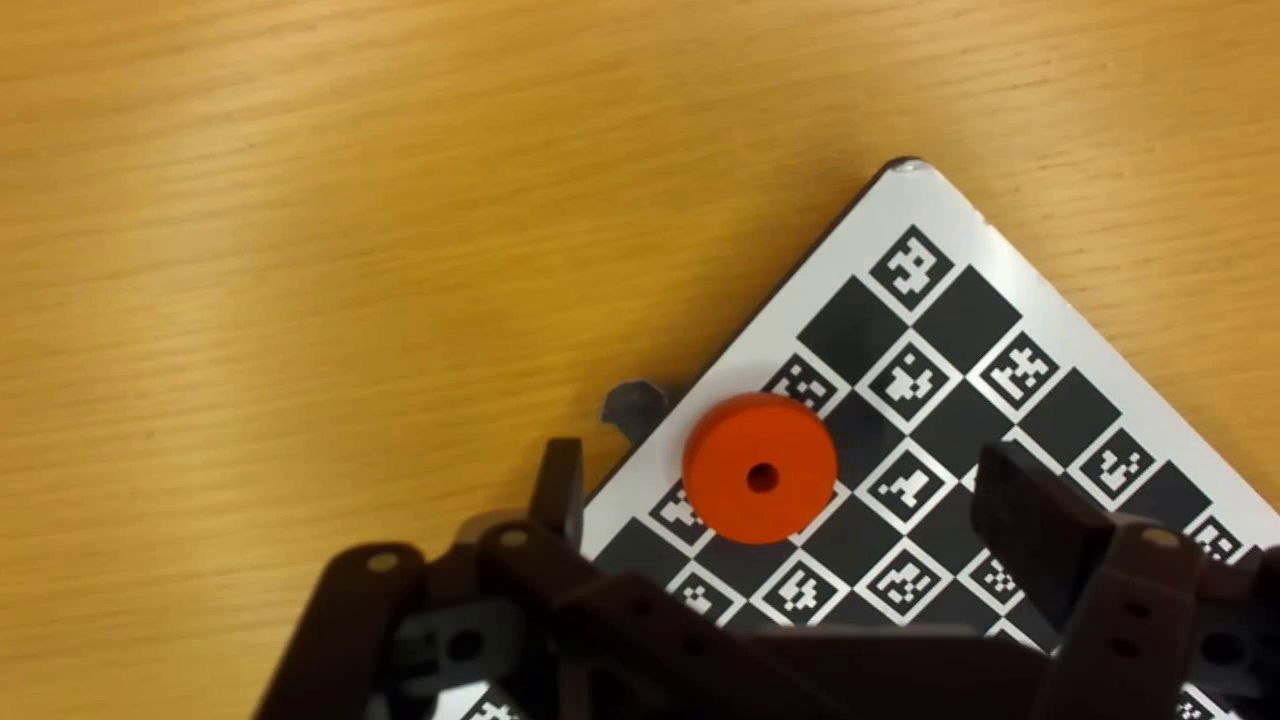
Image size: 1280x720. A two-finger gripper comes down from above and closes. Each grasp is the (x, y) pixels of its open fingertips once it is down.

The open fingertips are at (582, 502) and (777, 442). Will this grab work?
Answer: No

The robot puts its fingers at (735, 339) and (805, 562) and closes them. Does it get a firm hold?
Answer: Yes

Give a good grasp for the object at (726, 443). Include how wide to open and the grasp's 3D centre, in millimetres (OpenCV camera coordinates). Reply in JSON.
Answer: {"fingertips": [[649, 516], [862, 403]], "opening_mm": 59, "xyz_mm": [27, 24, 180]}

